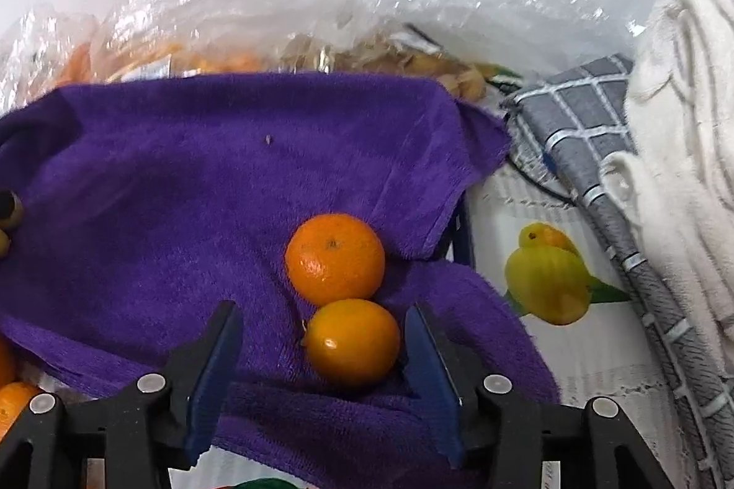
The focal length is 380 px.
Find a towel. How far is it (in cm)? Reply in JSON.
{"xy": [193, 175], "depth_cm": 22.8}
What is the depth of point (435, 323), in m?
0.096
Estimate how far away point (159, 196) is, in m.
0.217
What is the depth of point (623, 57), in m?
0.213
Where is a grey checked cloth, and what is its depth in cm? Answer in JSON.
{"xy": [590, 175], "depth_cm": 17.0}
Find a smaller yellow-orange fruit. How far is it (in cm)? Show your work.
Position in the image: (352, 343)
Edges: (306, 329), (398, 355)
Size in the image = √((398 − 306)² + (355 − 329)²) = 96 px
Physical size ≈ 3.4 cm
Depth = focal length × physical size / size in the image = 380 × 3.4 / 96 = 13.5 cm
